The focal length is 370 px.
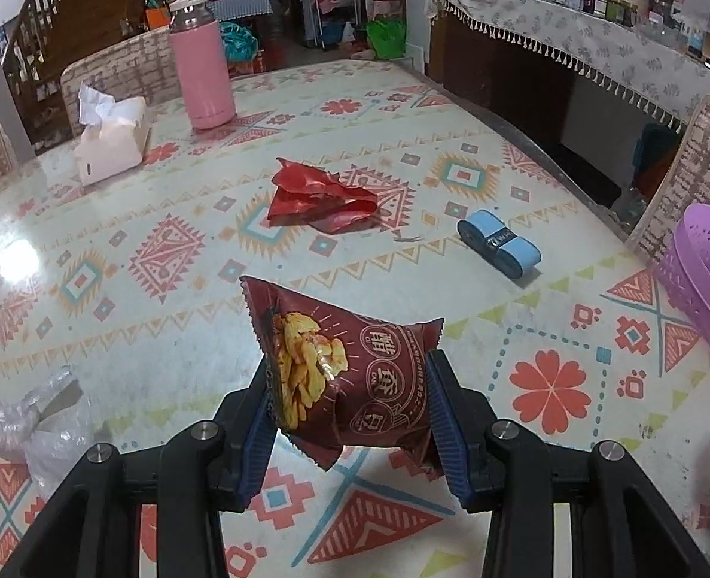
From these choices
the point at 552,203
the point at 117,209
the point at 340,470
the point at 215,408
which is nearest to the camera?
the point at 340,470

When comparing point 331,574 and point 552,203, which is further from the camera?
point 552,203

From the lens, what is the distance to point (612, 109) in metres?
1.197

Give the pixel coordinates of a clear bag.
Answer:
(41, 423)

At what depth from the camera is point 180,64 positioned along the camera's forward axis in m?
0.358

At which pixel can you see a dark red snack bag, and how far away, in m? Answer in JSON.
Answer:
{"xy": [340, 375], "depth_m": 0.096}

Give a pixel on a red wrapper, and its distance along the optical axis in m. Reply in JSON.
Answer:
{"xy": [316, 198], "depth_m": 0.285}

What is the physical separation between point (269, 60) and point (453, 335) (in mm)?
3147

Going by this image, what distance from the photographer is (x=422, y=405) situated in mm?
107

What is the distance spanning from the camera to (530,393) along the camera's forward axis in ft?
0.620

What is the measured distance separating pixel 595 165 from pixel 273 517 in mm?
1904

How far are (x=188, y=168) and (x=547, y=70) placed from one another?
1571mm

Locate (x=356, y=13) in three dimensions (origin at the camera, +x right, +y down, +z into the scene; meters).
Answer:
(0.011, -2.819, 3.017)

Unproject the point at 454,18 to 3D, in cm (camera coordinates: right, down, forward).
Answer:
(43.8, -116.5, 123.8)

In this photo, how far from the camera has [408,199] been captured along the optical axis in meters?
0.307

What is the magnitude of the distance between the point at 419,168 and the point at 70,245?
0.371 meters

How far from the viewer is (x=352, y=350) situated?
4.07 inches

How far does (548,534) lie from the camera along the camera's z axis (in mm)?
47

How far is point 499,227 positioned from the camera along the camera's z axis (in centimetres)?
25.3
